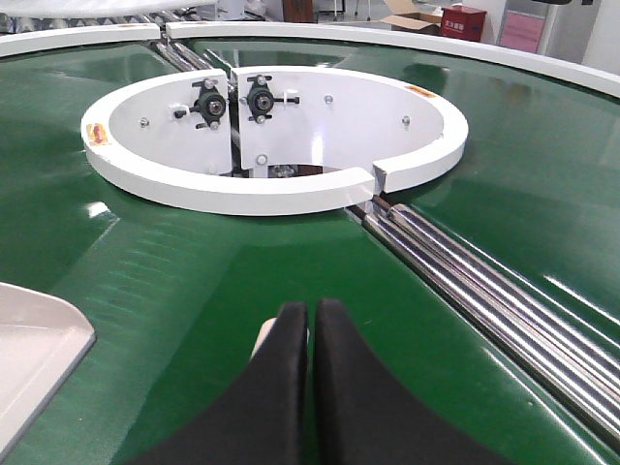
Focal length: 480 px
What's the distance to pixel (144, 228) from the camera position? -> 57.3 cm
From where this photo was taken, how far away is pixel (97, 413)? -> 36.7 cm
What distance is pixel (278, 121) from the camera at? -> 112.0 cm
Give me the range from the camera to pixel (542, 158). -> 81.9 cm
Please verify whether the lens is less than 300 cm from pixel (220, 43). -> yes
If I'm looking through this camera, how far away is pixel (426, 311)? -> 47.0 cm
